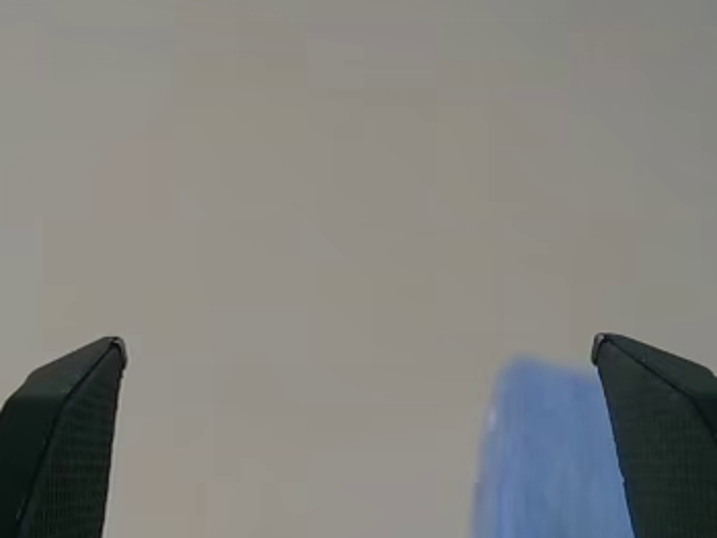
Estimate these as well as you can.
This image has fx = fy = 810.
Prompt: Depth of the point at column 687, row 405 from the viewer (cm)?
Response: 9.8 cm

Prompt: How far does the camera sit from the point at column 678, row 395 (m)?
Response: 0.099 m

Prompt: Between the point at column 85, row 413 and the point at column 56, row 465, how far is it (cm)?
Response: 1.1 cm

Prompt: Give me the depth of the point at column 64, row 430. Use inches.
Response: 3.5 in

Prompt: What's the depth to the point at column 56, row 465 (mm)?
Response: 86 mm

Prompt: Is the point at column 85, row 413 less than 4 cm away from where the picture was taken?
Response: No

